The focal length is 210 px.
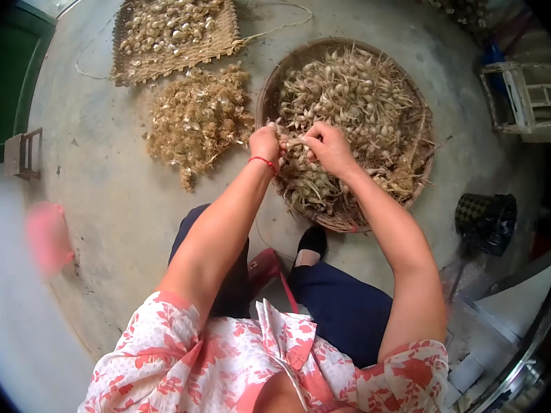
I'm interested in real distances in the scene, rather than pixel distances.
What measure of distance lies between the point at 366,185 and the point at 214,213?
24.7 centimetres

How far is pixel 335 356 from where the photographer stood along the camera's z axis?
217 mm

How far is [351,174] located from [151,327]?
35.6 centimetres

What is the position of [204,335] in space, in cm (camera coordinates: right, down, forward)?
(-8.4, 15.7, 21.1)

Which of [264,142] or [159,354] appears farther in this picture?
[264,142]

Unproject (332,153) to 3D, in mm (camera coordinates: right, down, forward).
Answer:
(97, -89, 344)

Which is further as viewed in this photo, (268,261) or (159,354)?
(268,261)

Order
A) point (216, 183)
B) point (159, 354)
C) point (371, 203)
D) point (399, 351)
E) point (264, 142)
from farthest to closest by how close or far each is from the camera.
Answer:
point (216, 183), point (264, 142), point (371, 203), point (399, 351), point (159, 354)

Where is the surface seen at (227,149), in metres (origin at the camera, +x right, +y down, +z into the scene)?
(-0.134, -0.158, 0.568)

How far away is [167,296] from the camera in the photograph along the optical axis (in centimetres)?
20.2

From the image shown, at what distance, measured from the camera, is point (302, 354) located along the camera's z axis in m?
0.213

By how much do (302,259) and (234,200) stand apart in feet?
1.112

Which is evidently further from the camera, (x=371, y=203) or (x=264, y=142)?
(x=264, y=142)

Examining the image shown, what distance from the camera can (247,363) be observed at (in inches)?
7.08

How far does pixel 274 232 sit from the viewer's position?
0.625 metres

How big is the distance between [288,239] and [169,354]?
0.494 metres

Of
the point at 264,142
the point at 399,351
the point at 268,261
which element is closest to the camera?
the point at 399,351

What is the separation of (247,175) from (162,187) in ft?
1.243

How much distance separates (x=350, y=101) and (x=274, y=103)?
20.8cm

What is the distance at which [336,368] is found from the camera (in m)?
0.193

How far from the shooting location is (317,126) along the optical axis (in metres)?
0.363

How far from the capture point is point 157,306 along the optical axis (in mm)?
186

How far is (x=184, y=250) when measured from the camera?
0.271m
